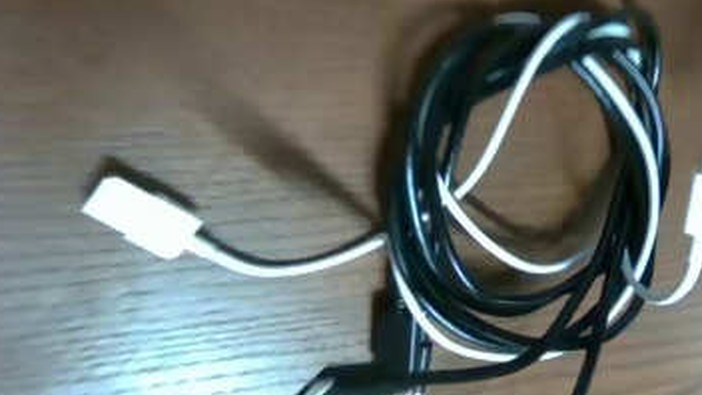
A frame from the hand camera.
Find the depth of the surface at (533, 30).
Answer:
20.2cm
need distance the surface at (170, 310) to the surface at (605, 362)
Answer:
17.5cm
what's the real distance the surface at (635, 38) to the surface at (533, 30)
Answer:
4.3cm
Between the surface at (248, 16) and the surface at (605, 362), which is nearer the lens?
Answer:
The surface at (248, 16)
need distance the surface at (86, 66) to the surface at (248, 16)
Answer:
4.3cm
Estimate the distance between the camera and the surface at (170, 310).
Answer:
19.5cm
